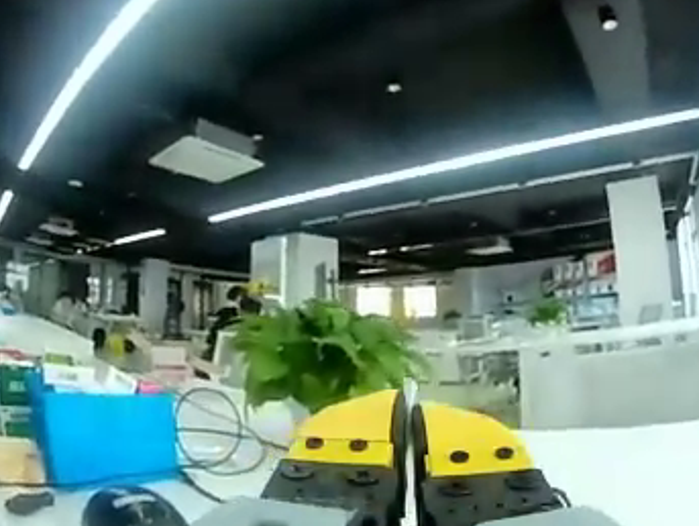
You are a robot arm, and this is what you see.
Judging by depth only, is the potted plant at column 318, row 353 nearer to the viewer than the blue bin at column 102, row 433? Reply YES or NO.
NO.
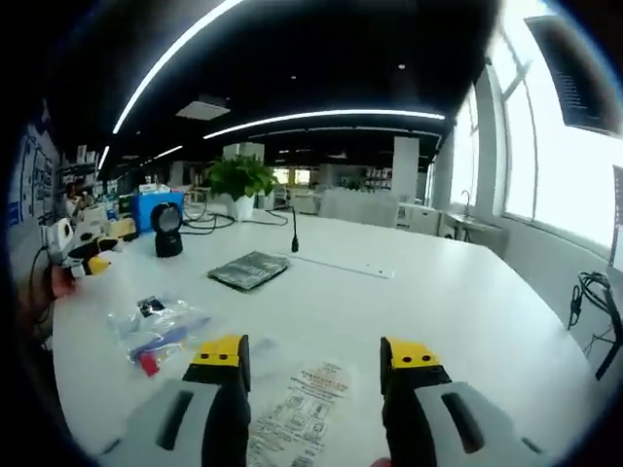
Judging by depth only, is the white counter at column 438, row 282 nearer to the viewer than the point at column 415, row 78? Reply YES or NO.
YES.
